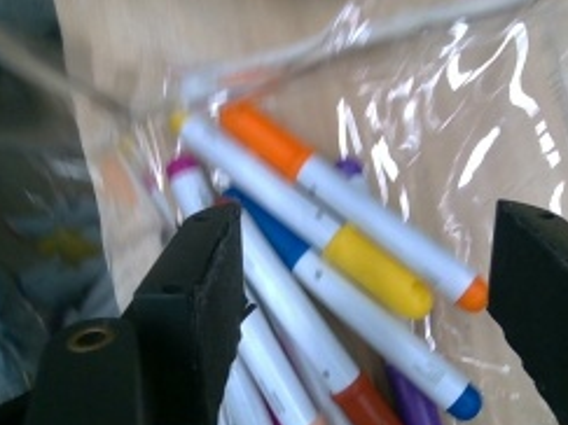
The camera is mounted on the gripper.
Q1. In this picture, how far from the camera is the point at x=566, y=61?
1: 12.8 cm 2: 22.3 cm
A1. 2

Q2. Can you tell how far the point at x=403, y=150 is from the camera?
1: 22.8 cm 2: 11.3 cm
A2. 1

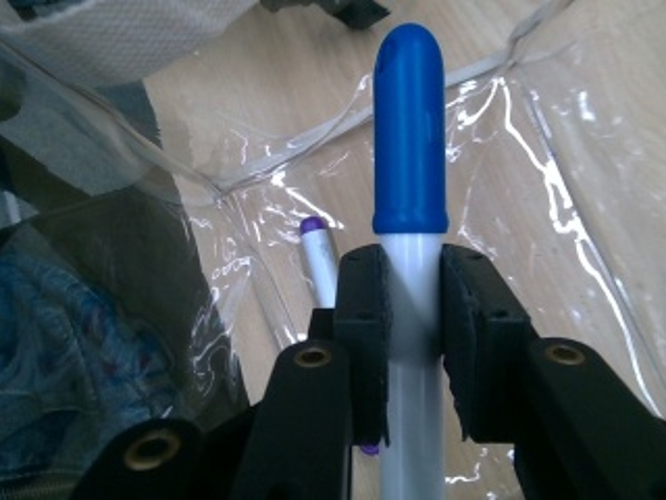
Q3. In this picture, how far from the camera is the point at x=515, y=365?
1: 1.6 cm 2: 16.1 cm 3: 3.5 cm 4: 7.5 cm
A3. 4

Q4. Can you tell how far the point at x=631, y=173 is from the camera?
1: 43.1 cm 2: 73.9 cm 3: 14.7 cm 4: 25.1 cm
A4. 4

